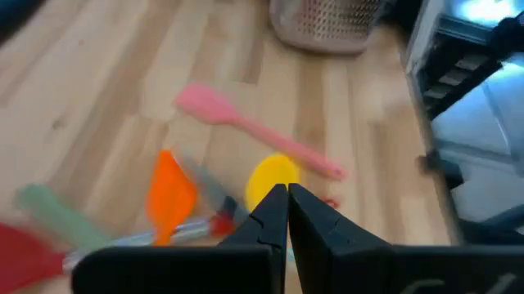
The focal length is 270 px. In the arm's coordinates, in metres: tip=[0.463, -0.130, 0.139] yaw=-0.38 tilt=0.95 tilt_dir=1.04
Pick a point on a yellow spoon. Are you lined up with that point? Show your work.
Yellow spoon: pixel (274, 176)
Where the gripper would land if it went straight down: (240, 264)
Error right in the image ≈ 0.023 m
Error up in the image ≈ 0.069 m
Image right, in the arm's axes = (cos(yaw), sin(yaw)) = (cos(-0.38), sin(-0.38)) = (0.929, -0.371)
Image up, in the arm's axes = (-sin(yaw), cos(yaw)) = (0.371, 0.929)
Move = error right * image right + error up * image up = 0.023 * (0.929, -0.371) + 0.069 * (0.371, 0.929) = (0.047, 0.056) m
Target = tip + move = (0.463, -0.130) + (0.047, 0.056) = (0.510, -0.074) m
Distance to move = sqrt(0.047^2 + 0.056^2) = 0.073 m
Lined up (within 0.02 m)? 0.073 >= 0.02, so no
